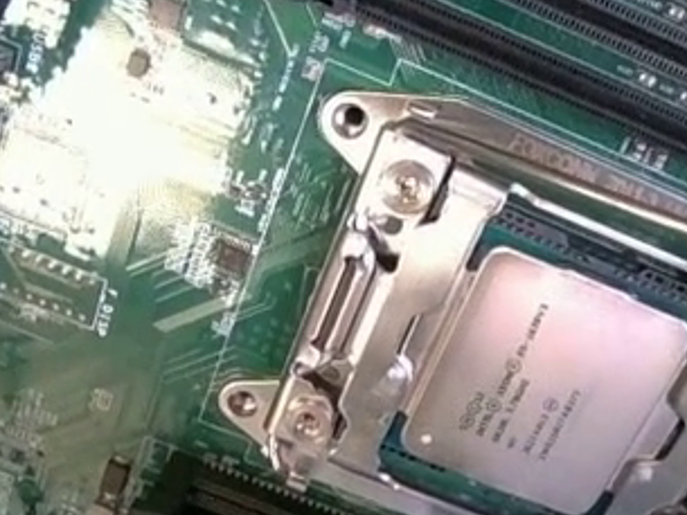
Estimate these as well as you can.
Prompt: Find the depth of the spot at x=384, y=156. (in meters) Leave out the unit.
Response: 0.142

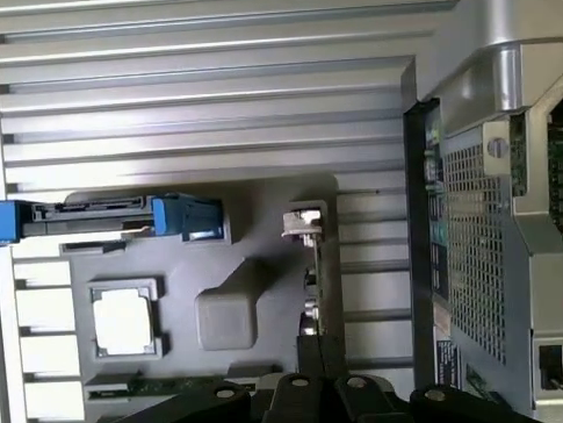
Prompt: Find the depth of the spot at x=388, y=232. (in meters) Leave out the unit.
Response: 0.356

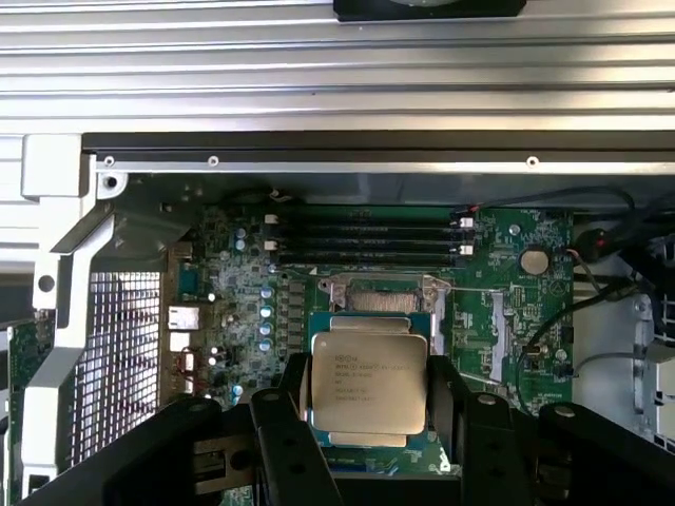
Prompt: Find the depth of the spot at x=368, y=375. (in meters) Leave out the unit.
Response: 0.139

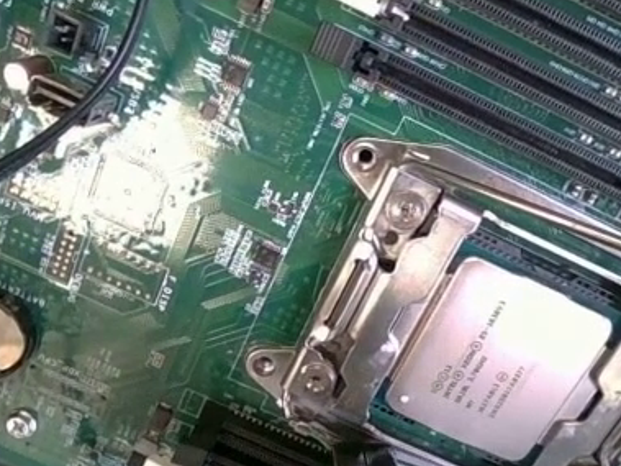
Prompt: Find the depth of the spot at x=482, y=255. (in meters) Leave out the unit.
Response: 0.141

